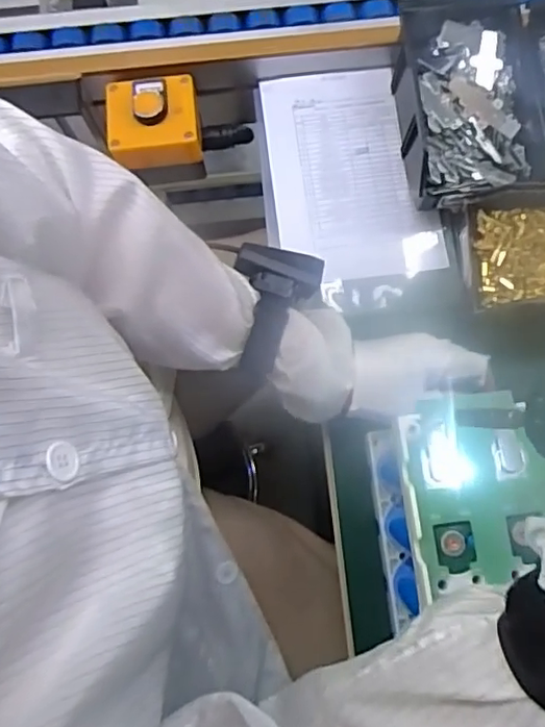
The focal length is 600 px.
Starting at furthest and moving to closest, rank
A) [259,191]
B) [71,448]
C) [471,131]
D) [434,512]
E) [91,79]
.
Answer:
1. [259,191]
2. [91,79]
3. [471,131]
4. [434,512]
5. [71,448]

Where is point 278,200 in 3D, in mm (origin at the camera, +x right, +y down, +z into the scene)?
(6, -160, 574)

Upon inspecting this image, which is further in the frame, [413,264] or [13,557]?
[413,264]

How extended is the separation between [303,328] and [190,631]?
0.28 m

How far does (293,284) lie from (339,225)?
0.10 m

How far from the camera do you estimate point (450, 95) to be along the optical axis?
50.4 centimetres

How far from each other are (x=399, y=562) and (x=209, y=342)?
0.22m

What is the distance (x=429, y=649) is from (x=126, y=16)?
1.966 ft

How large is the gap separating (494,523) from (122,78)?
18.86 inches

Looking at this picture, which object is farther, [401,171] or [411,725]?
[401,171]

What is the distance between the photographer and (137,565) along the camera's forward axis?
1.080ft

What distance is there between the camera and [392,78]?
553 mm

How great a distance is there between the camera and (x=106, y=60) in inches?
20.80

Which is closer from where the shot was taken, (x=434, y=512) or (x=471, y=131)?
(x=434, y=512)

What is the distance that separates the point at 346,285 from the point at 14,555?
349 millimetres

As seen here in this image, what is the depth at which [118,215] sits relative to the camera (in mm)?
395

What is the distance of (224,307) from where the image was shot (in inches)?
17.28

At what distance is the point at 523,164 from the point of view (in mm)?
492

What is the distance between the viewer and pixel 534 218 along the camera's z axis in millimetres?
489

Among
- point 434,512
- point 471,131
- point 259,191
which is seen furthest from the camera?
point 259,191

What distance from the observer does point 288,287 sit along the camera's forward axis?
0.47 metres

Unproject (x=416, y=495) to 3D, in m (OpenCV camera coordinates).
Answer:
(0.083, 0.075, 0.349)

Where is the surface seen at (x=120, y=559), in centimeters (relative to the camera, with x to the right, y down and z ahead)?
(-7.9, 10.1, 32.4)
